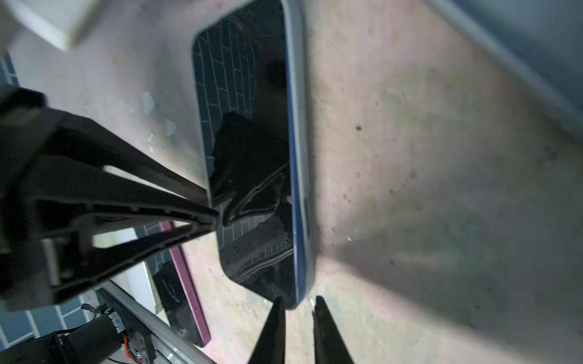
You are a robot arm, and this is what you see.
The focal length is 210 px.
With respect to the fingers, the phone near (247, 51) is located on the left.
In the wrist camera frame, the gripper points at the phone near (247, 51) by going up.
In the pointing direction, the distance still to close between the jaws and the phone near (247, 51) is 6.2 centimeters.
